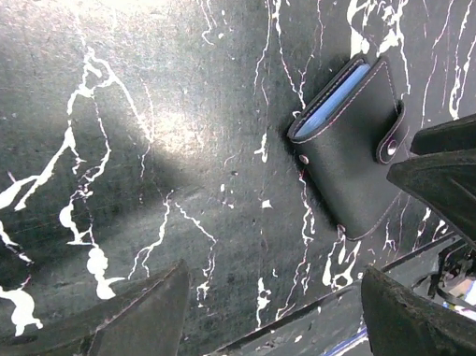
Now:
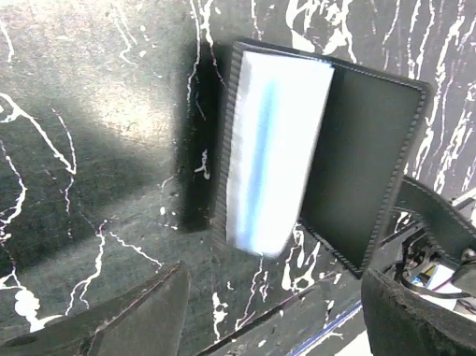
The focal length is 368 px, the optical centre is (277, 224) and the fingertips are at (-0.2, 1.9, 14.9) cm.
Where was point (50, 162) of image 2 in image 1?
[132, 128]
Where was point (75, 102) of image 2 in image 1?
[160, 74]
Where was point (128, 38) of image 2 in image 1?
[210, 20]
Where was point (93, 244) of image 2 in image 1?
[160, 212]
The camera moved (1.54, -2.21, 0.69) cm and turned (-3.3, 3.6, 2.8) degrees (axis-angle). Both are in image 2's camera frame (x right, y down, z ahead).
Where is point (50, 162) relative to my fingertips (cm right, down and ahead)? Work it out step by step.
Same point in image 1: (132, 128)
Lens distortion: small
With the camera's turn undone = (132, 128) rotated by (3.3, -3.6, -2.8) degrees = (97, 110)
Shift in y = 110 − 162 = -52 px
Pixels from centre = 110 − 224 = -114 px
Depth = (focal length × move down − pixels from centre × move ahead) / shift = (368 × (-2.21) − (-114) × 0.69) / (-52) = (-813.28 − (-78.66)) / (-52) = -734.62 / (-52) = 14.1 cm
Right of the camera = (x − centre x) × depth / focal length = (50 − 277) × 14.1 / 368 = -8.7 cm
Down from the camera = (y − centre y) × depth / focal length = (162 − 224) × 14.1 / 368 = -2.4 cm
Offset = (right, down, depth) − fingertips = (-8.7, -2.4, 14.1) − (-0.2, 1.9, 14.9) = (-8.5, -4.3, -0.8) cm
Between the fingers? no
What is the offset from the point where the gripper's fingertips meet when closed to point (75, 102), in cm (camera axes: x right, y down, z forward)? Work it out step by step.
Same point in image 1: (160, 74)
Lens distortion: small
With the camera's turn undone = (160, 74) rotated by (3.3, -3.6, -2.8) degrees = (122, 52)
Shift in y = 52 − 102 = -50 px
Pixels from centre = 52 − 224 = -172 px
Depth = (focal length × move down − pixels from centre × move ahead) / shift = (368 × (-2.21) − (-172) × 0.69) / (-50) = (-813.28 − (-118.68)) / (-50) = -694.6 / (-50) = 13.9 cm
Right of the camera = (x − centre x) × depth / focal length = (75 − 277) × 13.9 / 368 = -7.6 cm
Down from the camera = (y − centre y) × depth / focal length = (102 − 224) × 13.9 / 368 = -4.6 cm
Offset = (right, down, depth) − fingertips = (-7.6, -4.6, 13.9) − (-0.2, 1.9, 14.9) = (-7.4, -6.5, -1.0) cm
Between the fingers? no
